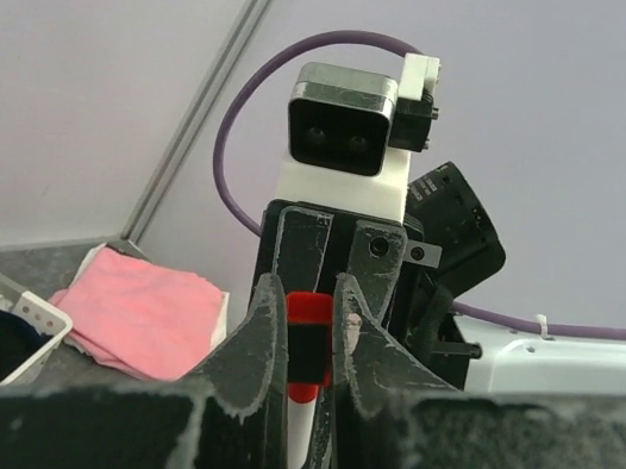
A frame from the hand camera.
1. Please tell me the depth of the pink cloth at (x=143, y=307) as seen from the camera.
I'd estimate 67.3 cm.
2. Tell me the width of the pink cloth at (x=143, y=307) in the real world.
20.4 cm
